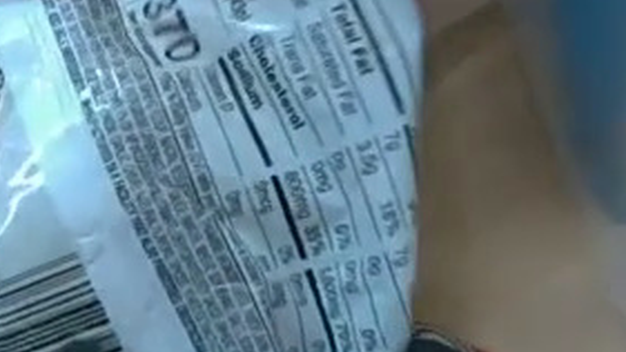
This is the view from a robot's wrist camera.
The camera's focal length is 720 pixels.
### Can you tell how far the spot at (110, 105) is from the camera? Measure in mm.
Around 97 mm.

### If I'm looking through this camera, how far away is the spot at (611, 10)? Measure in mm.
Its depth is about 139 mm.

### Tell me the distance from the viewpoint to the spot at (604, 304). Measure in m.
Somewhere near 0.142 m.

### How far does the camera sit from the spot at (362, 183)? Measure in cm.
Its depth is about 10.4 cm.

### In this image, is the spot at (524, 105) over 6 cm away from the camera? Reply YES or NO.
YES

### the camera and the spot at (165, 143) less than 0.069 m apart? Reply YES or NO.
NO

